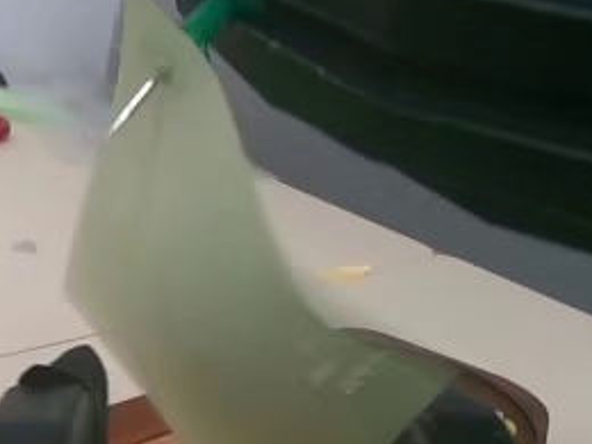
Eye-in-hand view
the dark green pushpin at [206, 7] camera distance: 90 millimetres
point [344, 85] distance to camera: 78 millimetres
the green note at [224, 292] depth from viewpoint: 88 millimetres
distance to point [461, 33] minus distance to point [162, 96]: -21 millimetres
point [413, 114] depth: 75 millimetres
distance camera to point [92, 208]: 102 millimetres
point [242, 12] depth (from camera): 88 millimetres
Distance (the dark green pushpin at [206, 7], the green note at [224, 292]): 28 millimetres
